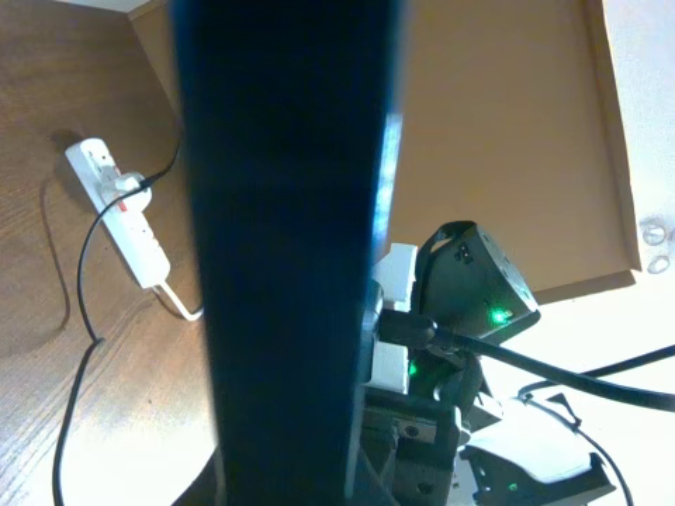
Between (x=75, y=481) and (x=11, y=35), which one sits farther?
(x=11, y=35)

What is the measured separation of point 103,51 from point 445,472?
2.577 feet

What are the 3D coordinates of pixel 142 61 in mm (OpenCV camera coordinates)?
(-371, -366, 843)

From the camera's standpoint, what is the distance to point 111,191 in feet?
1.830

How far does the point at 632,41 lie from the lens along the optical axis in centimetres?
173.2

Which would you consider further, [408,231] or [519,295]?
[408,231]

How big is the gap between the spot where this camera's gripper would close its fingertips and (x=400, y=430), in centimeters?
12.4

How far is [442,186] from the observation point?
3.133 feet

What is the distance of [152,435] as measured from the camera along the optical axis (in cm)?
52.9

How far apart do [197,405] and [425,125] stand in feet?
2.171

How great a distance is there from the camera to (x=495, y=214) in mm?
973

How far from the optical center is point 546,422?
15.22 inches

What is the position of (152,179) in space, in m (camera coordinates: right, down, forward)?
(-0.306, -0.122, 0.736)

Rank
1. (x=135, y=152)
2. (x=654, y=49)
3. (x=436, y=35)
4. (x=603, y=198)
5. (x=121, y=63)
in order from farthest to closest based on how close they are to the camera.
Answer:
(x=654, y=49)
(x=603, y=198)
(x=436, y=35)
(x=121, y=63)
(x=135, y=152)

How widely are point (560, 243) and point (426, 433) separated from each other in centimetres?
90.4

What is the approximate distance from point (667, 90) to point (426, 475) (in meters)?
2.110

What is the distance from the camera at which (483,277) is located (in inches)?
9.48

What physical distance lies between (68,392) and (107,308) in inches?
4.75

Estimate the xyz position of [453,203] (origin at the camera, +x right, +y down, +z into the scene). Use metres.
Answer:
(0.238, -0.104, 0.965)

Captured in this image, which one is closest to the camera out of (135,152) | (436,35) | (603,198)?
(135,152)

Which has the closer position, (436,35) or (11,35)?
(11,35)

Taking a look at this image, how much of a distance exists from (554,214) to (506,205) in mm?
101

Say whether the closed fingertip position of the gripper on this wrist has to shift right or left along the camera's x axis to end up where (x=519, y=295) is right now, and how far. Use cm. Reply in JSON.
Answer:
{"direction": "right", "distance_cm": 10.0}

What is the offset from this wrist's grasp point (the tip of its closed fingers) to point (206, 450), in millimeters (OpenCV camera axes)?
(-178, 245, 535)

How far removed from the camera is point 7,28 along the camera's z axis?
0.507 m

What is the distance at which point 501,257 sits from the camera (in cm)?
25.7

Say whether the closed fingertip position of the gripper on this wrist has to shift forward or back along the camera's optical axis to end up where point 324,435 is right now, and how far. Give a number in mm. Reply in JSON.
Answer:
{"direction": "back", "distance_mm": 37}
